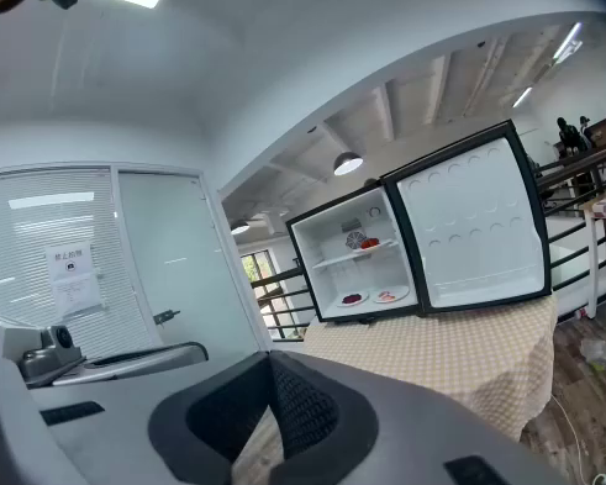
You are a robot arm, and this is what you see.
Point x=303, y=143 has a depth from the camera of 3.94 m.
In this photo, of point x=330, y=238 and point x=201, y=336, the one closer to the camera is point x=330, y=238.
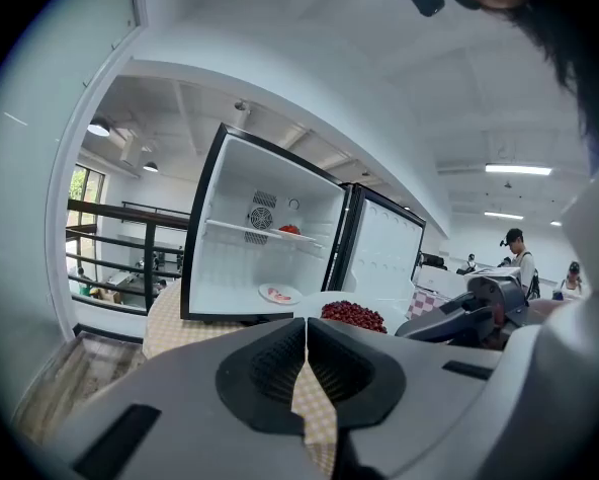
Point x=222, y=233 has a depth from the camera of 0.50 m.
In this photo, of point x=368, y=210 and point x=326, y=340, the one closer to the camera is point x=326, y=340.
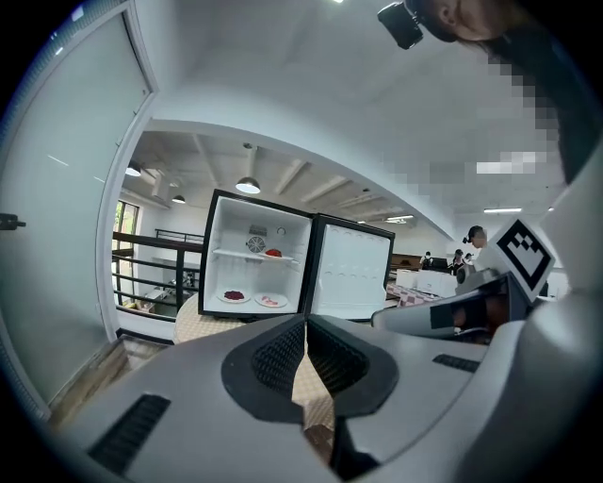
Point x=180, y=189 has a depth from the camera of 4.05 m.
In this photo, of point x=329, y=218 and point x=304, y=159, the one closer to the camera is point x=329, y=218.
